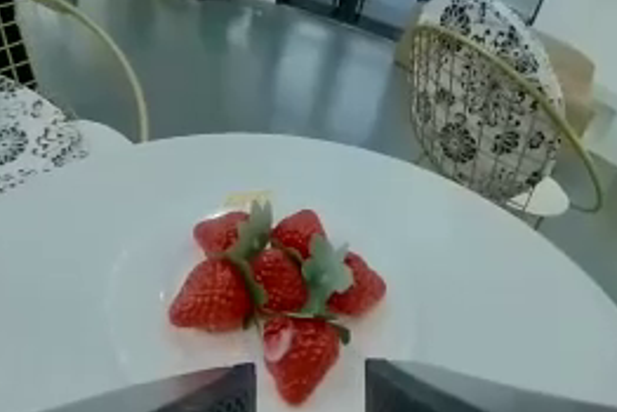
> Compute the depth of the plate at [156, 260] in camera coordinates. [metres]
Depth: 0.176 metres.
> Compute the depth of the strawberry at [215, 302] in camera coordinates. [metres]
Depth: 0.143 metres.
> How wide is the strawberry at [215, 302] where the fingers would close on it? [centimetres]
Around 3.1 centimetres across.
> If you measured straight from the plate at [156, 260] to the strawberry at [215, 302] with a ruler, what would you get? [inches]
Roughly 2.1 inches.
